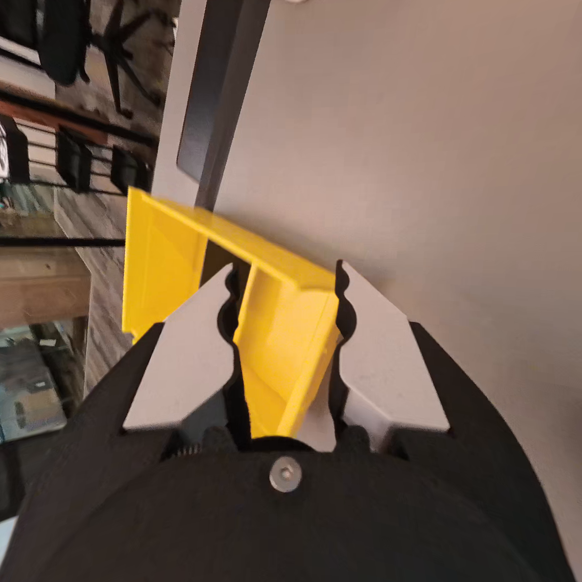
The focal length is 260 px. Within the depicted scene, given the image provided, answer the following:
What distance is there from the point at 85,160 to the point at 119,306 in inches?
54.41

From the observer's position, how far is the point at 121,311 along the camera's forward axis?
2.436 metres

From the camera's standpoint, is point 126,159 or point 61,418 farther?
point 61,418

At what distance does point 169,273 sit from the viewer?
401 millimetres

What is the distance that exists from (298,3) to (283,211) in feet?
0.662

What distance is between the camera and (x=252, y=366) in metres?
0.381

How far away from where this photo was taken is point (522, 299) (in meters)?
0.193

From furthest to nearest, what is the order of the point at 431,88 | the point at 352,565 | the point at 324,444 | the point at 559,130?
the point at 324,444 → the point at 431,88 → the point at 559,130 → the point at 352,565

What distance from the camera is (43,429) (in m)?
3.758

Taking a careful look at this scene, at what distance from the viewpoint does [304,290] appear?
0.187 m

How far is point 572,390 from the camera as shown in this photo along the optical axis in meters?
0.183

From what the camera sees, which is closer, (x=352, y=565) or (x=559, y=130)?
(x=352, y=565)

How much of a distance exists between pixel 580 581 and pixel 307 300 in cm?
30.0

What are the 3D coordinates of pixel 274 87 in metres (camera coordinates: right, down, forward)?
(-0.019, -0.229, 0.296)

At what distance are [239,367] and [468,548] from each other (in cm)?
5.7

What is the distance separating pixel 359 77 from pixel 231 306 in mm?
257

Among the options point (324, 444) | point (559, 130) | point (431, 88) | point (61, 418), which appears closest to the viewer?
point (559, 130)

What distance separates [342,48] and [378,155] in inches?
4.22

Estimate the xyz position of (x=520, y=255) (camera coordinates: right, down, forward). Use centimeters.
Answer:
(16.4, -2.5, 19.1)

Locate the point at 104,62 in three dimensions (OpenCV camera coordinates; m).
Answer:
(-1.427, -1.745, 1.990)

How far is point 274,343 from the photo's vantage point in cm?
34.8

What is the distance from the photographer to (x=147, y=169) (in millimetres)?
1762

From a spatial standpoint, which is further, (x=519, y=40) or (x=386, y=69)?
(x=386, y=69)
